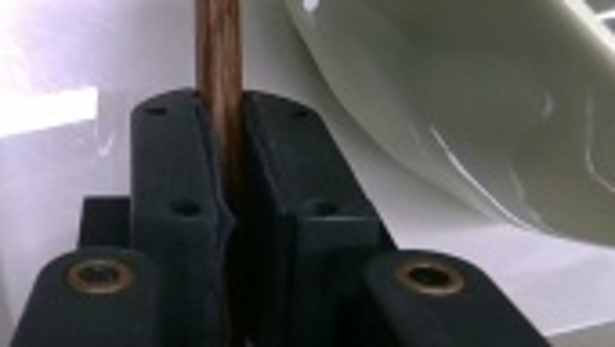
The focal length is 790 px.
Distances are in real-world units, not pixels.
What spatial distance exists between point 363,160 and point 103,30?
50 mm

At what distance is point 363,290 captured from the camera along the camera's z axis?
0.245ft

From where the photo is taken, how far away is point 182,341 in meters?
0.078

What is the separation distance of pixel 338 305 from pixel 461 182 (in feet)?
0.143

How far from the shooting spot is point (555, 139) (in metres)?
0.091

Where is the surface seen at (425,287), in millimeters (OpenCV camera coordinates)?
(10, 10, 75)

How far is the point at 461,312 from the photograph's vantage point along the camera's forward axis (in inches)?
2.78

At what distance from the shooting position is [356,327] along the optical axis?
0.259 ft

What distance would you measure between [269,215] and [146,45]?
0.056m

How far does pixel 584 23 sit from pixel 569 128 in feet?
0.046

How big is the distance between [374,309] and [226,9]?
0.173 feet

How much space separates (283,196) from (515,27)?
0.028m

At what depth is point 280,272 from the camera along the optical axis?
0.080 m

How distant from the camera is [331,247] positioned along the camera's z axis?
0.262 feet

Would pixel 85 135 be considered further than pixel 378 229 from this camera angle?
Yes

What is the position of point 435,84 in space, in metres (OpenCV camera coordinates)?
(0.015, -0.011, 0.098)

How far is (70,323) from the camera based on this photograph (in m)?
0.065

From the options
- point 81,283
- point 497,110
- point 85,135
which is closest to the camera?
point 81,283

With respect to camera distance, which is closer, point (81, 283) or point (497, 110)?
point (81, 283)

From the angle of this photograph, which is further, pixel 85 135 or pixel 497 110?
pixel 85 135

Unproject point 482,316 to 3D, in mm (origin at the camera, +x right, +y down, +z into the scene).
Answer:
(14, 12, 70)

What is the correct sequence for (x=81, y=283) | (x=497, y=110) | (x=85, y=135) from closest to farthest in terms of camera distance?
1. (x=81, y=283)
2. (x=497, y=110)
3. (x=85, y=135)

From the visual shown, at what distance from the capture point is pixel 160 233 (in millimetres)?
78
